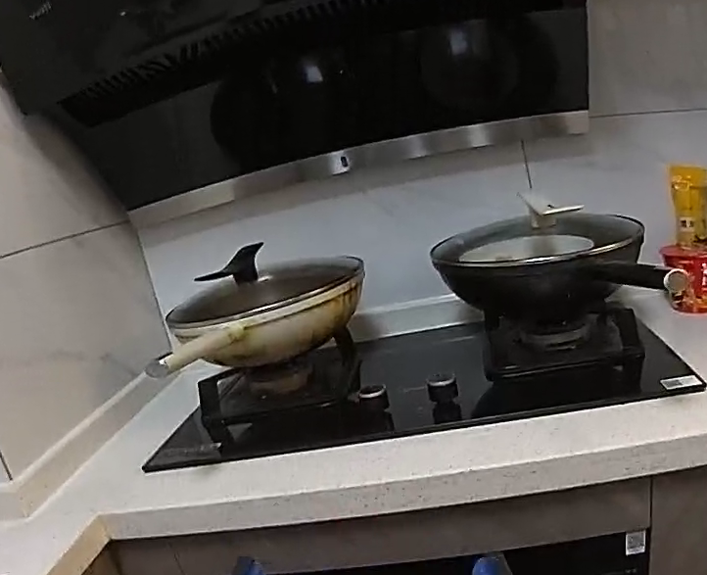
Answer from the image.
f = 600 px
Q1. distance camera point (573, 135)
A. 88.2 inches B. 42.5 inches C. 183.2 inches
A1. B.

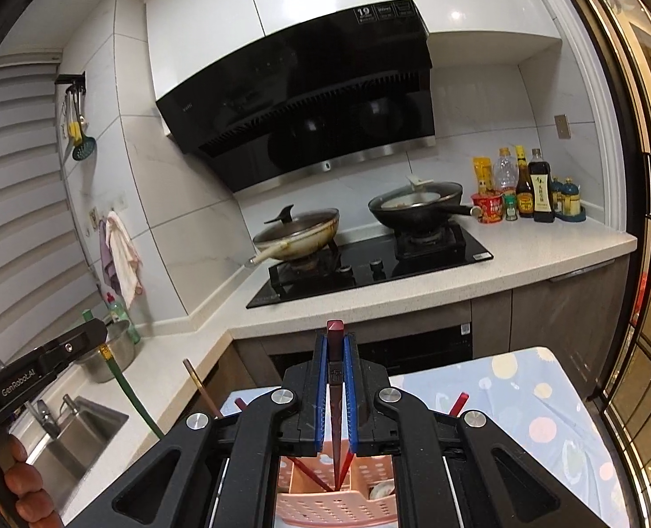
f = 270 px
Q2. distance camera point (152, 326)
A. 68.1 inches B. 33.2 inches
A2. B.

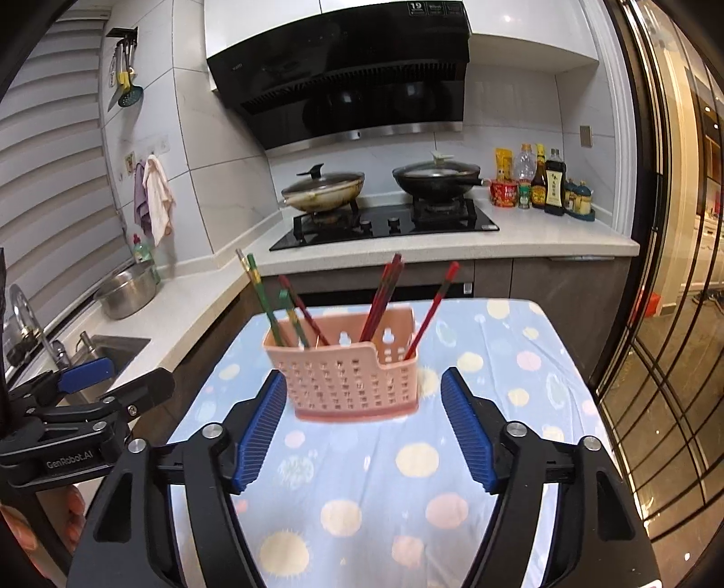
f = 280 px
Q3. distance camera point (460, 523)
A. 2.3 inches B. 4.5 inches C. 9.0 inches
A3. C.

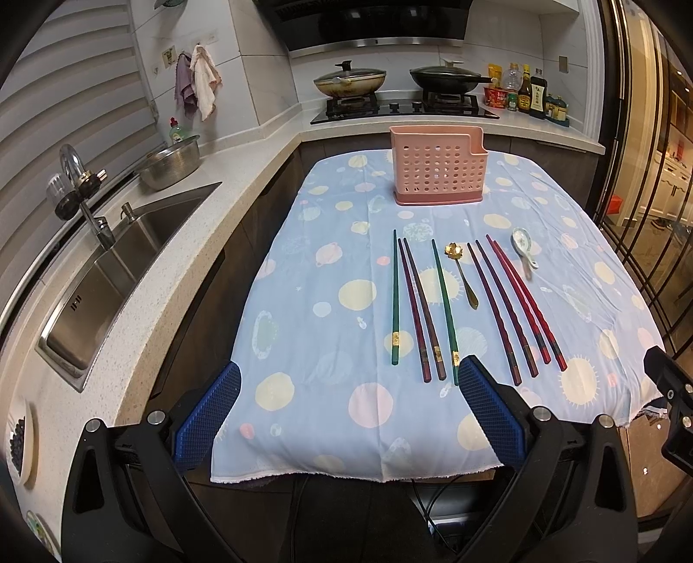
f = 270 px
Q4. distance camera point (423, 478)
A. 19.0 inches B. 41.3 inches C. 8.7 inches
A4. C.

